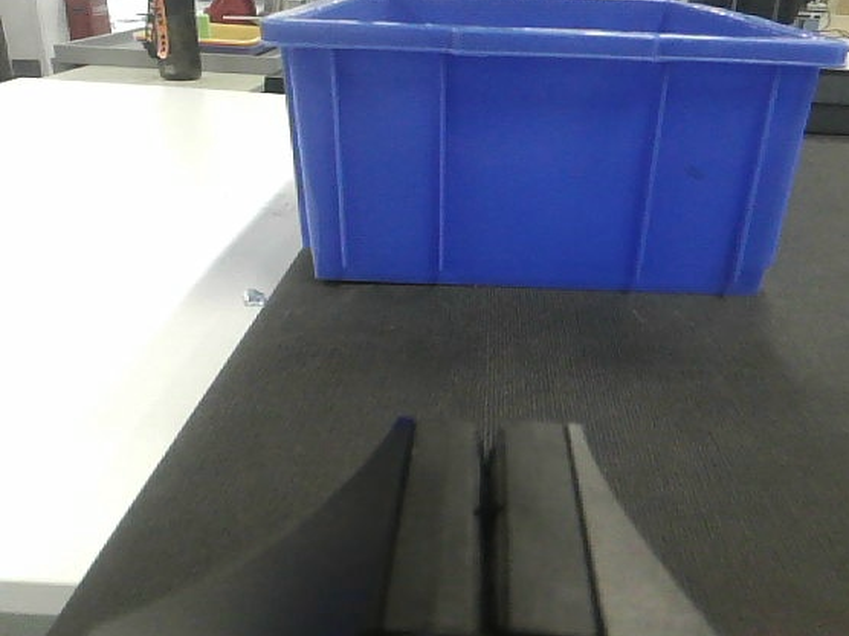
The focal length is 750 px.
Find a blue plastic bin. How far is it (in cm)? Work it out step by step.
Pixel: (490, 138)
Opposite edges: (291, 131), (798, 148)
Size in pixels = sqrt((798 - 291)^2 + (148 - 131)^2) = 507 px
Real size ≈ 31.9 cm
Distance = focal length * real size / size in pixels = 750 * 31.9 / 507 = 47.2 cm
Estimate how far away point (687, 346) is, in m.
0.458
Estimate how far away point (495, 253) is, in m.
0.514
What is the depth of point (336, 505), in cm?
9.2
